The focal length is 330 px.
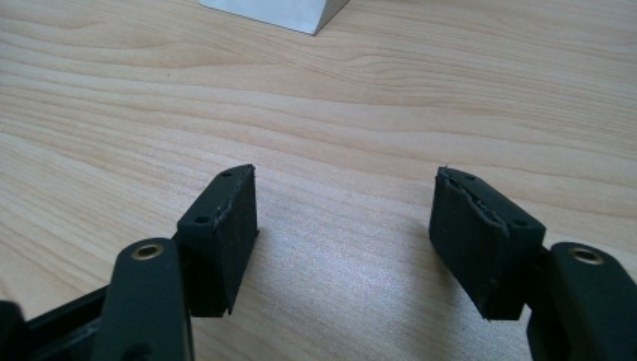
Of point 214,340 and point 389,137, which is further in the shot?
point 389,137

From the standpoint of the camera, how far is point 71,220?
10.8cm

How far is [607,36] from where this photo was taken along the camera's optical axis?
181 millimetres

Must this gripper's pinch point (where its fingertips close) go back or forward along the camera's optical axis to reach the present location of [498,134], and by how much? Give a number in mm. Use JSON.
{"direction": "forward", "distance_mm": 22}

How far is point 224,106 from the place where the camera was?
14.3 cm

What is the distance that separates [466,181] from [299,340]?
0.197ft

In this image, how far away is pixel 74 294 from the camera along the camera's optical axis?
0.09 metres

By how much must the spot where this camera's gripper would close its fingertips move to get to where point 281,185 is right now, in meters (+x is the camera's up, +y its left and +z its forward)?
(0.005, 0.022, 0.005)

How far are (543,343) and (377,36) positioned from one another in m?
0.16

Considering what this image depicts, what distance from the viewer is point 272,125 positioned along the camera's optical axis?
13.6 cm

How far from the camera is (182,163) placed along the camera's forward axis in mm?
123

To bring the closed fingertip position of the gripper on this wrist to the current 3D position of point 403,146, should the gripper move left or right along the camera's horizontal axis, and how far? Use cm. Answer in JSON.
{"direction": "right", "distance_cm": 2.5}

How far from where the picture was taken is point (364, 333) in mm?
88

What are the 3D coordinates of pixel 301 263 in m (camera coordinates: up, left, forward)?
(-0.026, 0.005, 0.100)

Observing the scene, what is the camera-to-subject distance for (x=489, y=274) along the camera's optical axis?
0.07 metres

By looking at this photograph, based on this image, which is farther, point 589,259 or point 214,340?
point 214,340

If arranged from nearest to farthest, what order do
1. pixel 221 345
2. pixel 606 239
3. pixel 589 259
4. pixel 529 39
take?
pixel 589 259
pixel 221 345
pixel 606 239
pixel 529 39

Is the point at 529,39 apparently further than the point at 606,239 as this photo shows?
Yes

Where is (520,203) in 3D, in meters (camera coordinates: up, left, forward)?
(-0.008, -0.072, 0.115)

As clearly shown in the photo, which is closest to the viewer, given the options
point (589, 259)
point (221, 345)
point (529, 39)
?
point (589, 259)

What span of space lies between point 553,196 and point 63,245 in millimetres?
166

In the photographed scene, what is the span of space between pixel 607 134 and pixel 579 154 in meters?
0.02

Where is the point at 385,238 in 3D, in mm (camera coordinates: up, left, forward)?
(-19, -22, 105)

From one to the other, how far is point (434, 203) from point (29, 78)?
0.19m

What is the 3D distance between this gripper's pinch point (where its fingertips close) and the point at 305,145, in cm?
3.0

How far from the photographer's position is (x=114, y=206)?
11.1 cm

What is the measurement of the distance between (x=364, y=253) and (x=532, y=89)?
0.391ft
